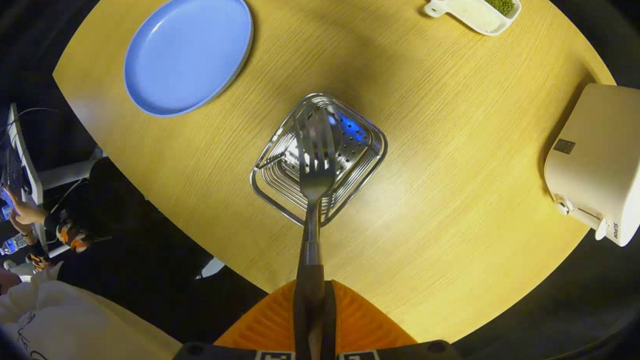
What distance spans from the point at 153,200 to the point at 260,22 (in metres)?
0.330

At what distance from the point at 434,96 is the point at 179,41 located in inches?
13.25

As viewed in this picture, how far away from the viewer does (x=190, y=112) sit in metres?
0.285

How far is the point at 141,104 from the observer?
0.902 ft

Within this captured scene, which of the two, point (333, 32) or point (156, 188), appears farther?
point (156, 188)

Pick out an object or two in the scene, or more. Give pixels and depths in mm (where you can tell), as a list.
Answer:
- table (435, 130): 266 mm
- wire cutlery holder (348, 160)

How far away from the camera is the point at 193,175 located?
31.0 centimetres

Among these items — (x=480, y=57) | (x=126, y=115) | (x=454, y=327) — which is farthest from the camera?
(x=454, y=327)

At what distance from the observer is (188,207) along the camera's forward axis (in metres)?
0.327

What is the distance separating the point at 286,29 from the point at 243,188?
229mm

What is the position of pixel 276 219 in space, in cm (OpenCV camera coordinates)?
(-5.5, 5.7, 31.4)

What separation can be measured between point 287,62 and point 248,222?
23.4cm

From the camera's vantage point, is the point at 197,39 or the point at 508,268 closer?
the point at 197,39

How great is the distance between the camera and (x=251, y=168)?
0.298 meters

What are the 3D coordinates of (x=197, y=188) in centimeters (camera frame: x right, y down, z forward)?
(-16.6, 1.2, 31.5)

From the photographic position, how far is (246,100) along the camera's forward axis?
0.901 feet

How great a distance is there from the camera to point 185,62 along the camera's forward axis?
0.862ft

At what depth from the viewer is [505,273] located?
1.044 feet
